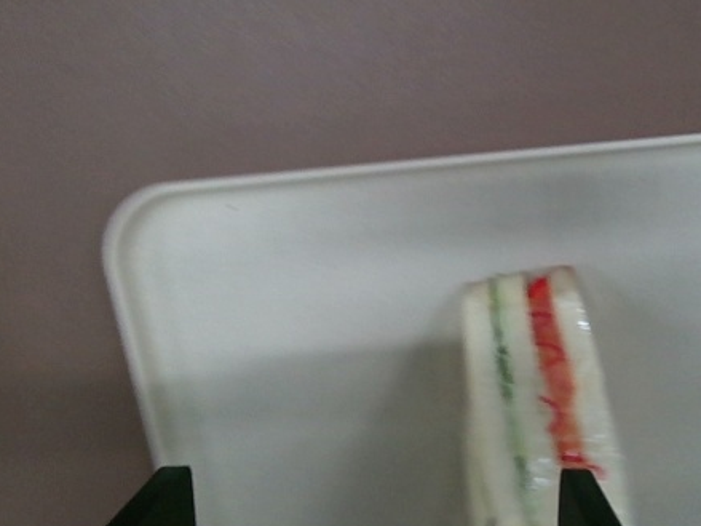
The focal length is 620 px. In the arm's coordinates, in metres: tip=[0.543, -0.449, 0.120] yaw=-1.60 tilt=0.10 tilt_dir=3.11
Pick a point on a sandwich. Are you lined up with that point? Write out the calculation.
Sandwich: pixel (534, 430)
Where the gripper would land: (398, 327)
Error right in the picture: about 0.053 m
Error up in the picture: about -0.027 m
Picture right, in the arm's axes = (cos(yaw), sin(yaw)) = (cos(-1.60), sin(-1.60)) = (-0.029, -1.000)
Picture up, in the arm's axes = (-sin(yaw), cos(yaw)) = (1.000, -0.029)
Move = error right * picture right + error up * picture up = 0.053 * (-0.029, -1.000) + (-0.027) * (1.000, -0.029) = (-0.029, -0.052) m
New position = tip + move = (0.543, -0.449) + (-0.029, -0.052) = (0.514, -0.501) m
Length of the move = sqrt((-0.029)^2 + (-0.052)^2) = 0.060 m
Lined up (within 0.02 m)? 0.060 >= 0.02, so no
